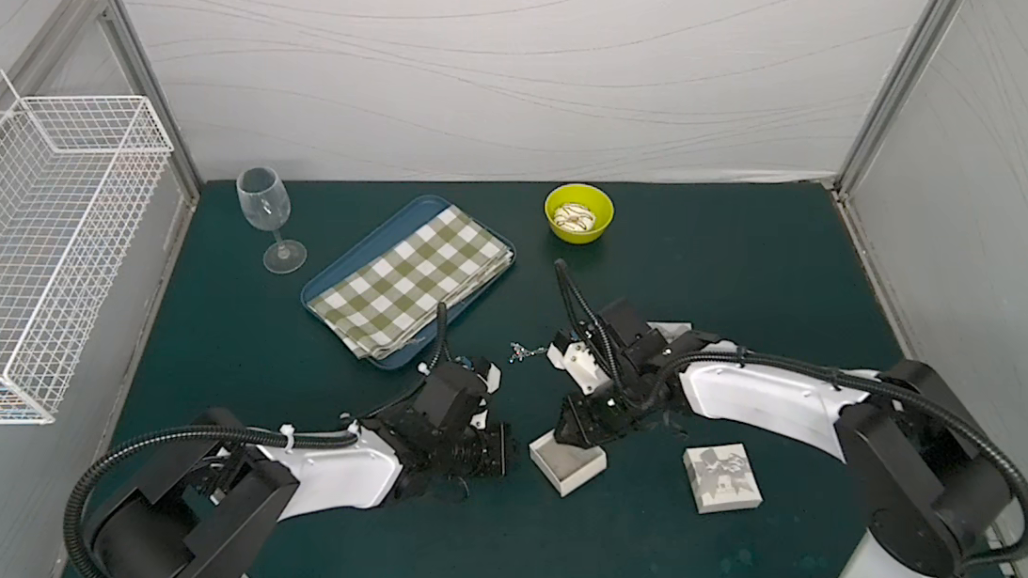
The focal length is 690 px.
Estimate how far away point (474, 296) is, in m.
1.069
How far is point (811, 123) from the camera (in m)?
1.174
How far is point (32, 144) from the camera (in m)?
0.790
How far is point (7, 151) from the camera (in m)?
0.752
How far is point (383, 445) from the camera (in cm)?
66.7
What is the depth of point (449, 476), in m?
0.781
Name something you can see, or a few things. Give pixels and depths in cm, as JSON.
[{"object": "yellow-green plastic bowl", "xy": [599, 202], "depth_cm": 116.2}, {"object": "white striped item in bowl", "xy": [574, 216], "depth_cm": 115.3}, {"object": "green checked cloth", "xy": [396, 297], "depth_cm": 107.7}, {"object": "blue rectangular tray", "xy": [375, 247], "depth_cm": 114.1}, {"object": "clear wine glass", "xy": [262, 196], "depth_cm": 99.7}]
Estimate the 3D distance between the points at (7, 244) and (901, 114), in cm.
126.3
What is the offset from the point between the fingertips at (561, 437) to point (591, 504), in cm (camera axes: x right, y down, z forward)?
3.6, 7.9, -2.5
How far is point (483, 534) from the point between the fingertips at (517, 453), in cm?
10.8
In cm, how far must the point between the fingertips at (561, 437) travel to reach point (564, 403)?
11.4
